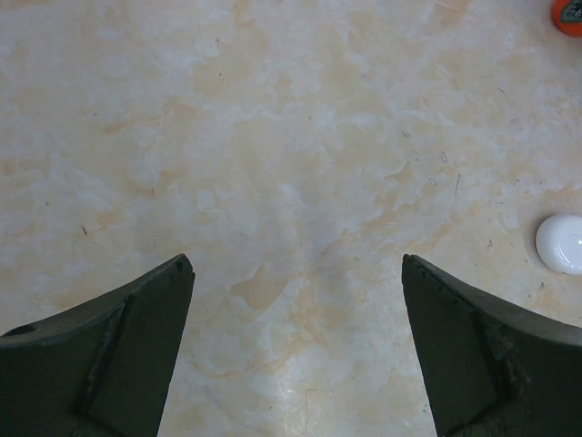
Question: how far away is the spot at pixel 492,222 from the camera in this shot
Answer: About 29.4 cm from the camera.

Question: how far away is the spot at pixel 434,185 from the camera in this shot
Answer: About 29.5 cm from the camera.

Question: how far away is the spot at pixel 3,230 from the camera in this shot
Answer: About 25.2 cm from the camera.

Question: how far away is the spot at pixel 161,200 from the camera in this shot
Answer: About 26.8 cm from the camera.

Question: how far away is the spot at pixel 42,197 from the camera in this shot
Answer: About 25.9 cm from the camera.

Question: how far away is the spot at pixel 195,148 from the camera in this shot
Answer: About 27.9 cm from the camera.

